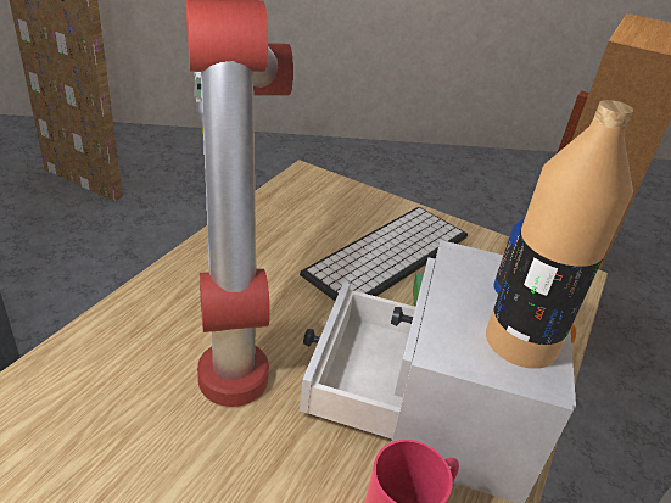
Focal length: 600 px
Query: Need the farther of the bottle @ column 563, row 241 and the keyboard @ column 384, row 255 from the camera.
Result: keyboard
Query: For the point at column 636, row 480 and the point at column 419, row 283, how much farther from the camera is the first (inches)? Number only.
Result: 34
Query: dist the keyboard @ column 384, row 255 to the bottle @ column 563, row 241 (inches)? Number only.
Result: 22
